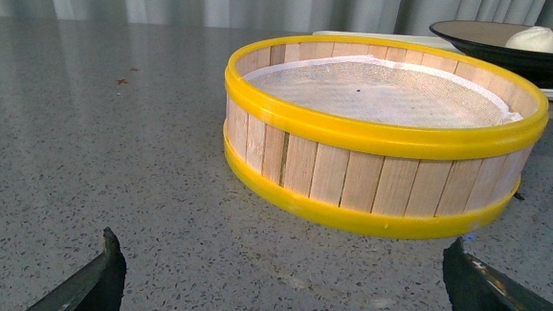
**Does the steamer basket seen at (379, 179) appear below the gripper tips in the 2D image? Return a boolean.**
False

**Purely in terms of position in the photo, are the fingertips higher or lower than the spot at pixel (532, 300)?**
Higher

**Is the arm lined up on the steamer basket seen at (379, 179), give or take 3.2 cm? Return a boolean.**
False

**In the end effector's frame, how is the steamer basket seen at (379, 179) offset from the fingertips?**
Right by 6.1 cm, down by 3.1 cm, forward by 9.7 cm

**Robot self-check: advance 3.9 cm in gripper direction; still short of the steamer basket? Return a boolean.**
True

